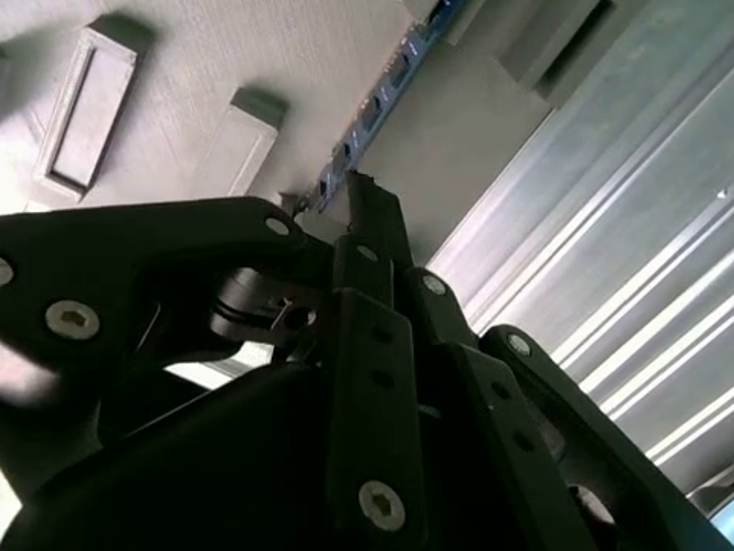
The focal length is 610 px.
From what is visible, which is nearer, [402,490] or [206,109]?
[402,490]

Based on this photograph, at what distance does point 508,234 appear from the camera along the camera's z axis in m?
0.228

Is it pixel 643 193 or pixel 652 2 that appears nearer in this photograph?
pixel 652 2

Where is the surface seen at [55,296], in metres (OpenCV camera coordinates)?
(-0.040, 0.003, 0.074)

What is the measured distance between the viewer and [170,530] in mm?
60

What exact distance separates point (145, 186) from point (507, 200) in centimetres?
12.8

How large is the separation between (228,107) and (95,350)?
0.137 meters

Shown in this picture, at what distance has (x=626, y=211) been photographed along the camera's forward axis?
224 millimetres

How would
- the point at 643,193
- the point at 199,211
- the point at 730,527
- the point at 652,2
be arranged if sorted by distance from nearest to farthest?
the point at 199,211 → the point at 652,2 → the point at 643,193 → the point at 730,527

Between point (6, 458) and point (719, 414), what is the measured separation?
0.296 meters

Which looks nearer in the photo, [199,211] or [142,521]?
[142,521]

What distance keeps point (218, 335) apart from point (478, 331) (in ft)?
0.525

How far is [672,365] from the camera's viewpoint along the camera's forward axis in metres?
0.266

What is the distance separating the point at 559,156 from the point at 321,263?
4.75 inches

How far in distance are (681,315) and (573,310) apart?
0.044 metres

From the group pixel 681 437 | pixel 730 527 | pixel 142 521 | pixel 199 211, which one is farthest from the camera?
pixel 681 437

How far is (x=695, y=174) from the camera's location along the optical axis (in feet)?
0.712

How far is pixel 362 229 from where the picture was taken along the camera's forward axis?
13.7cm

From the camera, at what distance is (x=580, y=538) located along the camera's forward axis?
78 mm

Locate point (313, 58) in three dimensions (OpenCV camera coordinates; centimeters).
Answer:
(-1.7, -6.7, 18.5)

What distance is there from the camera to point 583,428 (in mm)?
112

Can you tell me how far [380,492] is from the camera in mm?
70

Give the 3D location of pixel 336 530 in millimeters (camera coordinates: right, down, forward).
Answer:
(-3, 26, 63)
